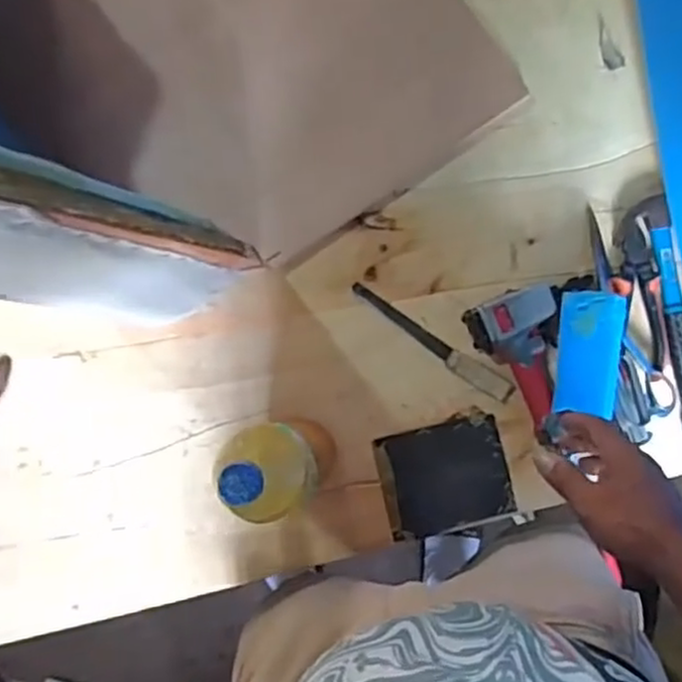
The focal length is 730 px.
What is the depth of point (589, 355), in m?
0.762
